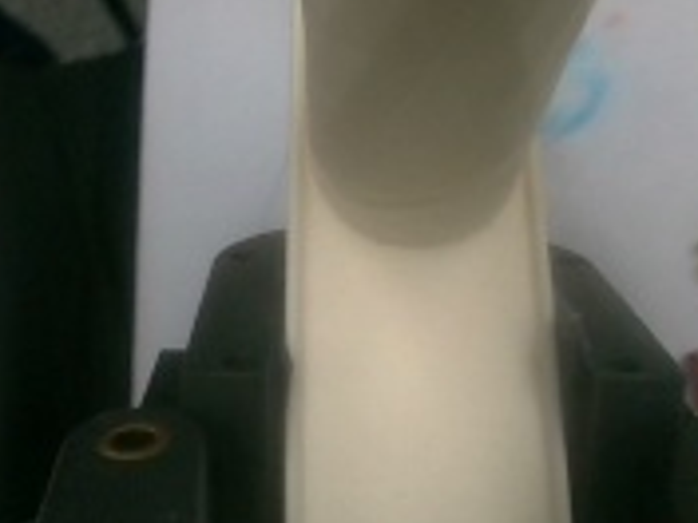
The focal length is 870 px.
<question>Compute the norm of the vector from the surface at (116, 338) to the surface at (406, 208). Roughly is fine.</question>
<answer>About 18 centimeters</answer>
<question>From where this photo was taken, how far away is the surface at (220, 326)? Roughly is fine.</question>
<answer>About 9 centimeters</answer>
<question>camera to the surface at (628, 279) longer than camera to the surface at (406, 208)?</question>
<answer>Yes</answer>
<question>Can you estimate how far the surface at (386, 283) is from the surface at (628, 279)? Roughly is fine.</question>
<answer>About 14 centimeters</answer>
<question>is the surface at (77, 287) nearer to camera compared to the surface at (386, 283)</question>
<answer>No</answer>
